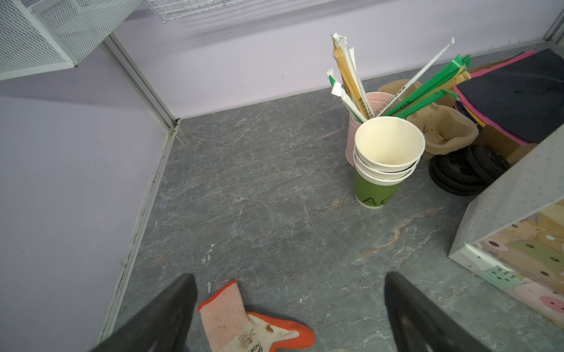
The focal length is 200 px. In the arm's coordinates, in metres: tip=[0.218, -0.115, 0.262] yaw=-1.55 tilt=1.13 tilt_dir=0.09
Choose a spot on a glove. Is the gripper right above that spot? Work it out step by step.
Glove: pixel (238, 330)
Spot straight below the gripper: (308, 319)
Gap right in the picture ≈ -0.101 m
Gap up in the picture ≈ -0.013 m
Picture right, in the arm's axes = (cos(yaw), sin(yaw)) = (cos(-1.55), sin(-1.55)) = (0.021, -1.000)
Picture up, in the arm's axes = (-sin(yaw), cos(yaw)) = (1.000, 0.021)
Move = gap right · picture right + gap up · picture up = -0.101 · (0.021, -1.000) + (-0.013) · (1.000, 0.021) = (-0.015, 0.101) m
Target = tip + move = (0.218, -0.115) + (-0.015, 0.101) = (0.203, -0.014) m
Distance to move = √((-0.015)² + 0.101²) = 0.102 m
Lined up (within 0.02 m)? 0.102 ≥ 0.02, so no
